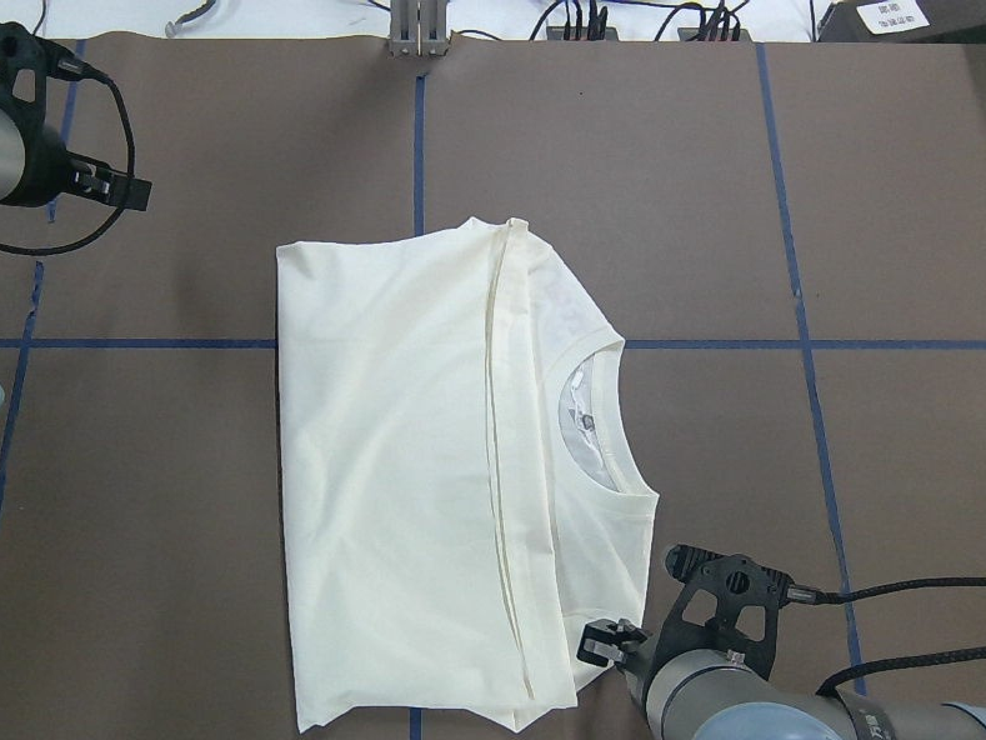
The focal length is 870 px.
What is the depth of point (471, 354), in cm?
89.1
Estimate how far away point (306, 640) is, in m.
0.770
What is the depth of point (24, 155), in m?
0.668
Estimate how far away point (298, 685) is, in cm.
77.0
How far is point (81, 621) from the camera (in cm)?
79.5
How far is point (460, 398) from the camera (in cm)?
87.1
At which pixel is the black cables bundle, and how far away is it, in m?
(716, 21), 1.123 m
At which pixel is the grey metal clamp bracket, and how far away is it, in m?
(418, 28), 0.991 m
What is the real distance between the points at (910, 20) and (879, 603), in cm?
76.7
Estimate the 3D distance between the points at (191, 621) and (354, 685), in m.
0.165
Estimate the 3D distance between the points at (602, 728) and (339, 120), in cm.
70.9
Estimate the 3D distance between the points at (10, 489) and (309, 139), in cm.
49.3
